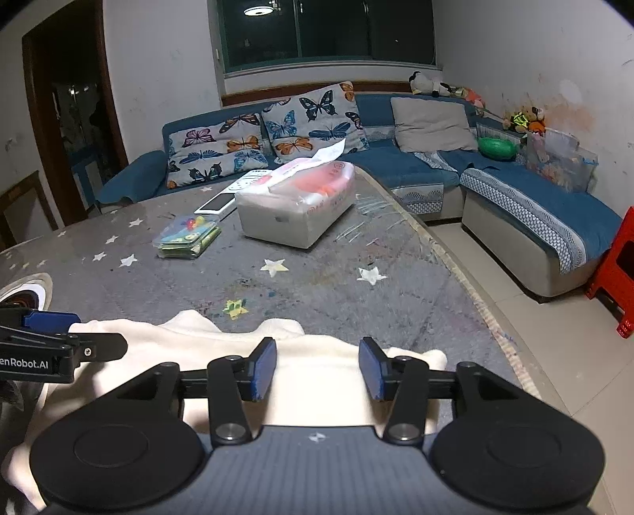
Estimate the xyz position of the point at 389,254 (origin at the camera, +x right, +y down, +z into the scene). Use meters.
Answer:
(0.069, -0.019, 0.274)

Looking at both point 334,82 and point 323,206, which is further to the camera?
point 334,82

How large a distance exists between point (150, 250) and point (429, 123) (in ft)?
6.496

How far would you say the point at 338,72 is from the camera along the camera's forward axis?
81.58 inches

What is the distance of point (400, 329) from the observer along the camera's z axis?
0.657ft

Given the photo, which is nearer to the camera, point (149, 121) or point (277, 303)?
point (277, 303)

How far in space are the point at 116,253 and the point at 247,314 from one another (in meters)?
0.243

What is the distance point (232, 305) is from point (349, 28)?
114.62 inches

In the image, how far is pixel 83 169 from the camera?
2303 mm

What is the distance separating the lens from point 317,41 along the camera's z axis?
2.057 m

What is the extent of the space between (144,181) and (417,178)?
4.638 ft

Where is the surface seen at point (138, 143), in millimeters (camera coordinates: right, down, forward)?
(-1286, -944, 1702)

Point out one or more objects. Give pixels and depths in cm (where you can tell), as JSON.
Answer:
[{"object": "blue corner sofa", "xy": [416, 166], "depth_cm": 145.7}, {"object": "dark window", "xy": [328, 31]}]

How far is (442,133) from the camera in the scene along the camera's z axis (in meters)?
1.716

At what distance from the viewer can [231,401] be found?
0.067 metres

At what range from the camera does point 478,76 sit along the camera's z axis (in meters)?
1.768

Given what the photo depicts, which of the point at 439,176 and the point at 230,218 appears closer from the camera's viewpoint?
the point at 230,218

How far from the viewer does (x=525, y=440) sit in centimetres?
4.3
